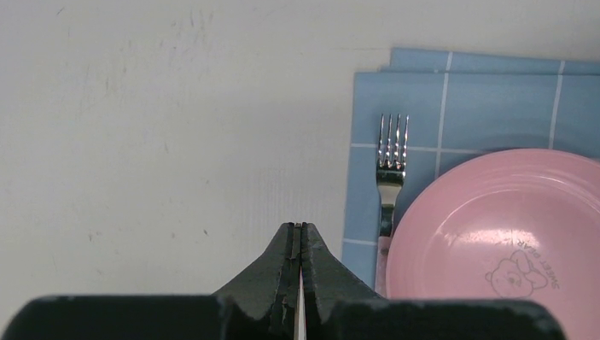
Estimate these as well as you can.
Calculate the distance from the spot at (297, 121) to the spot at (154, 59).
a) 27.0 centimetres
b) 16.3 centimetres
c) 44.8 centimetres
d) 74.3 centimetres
b
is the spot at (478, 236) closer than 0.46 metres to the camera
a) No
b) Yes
b
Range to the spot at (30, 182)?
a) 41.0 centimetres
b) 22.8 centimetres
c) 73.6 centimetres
a
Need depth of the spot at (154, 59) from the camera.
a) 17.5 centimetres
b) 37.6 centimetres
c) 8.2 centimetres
b
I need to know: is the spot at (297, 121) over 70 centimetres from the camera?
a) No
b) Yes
a
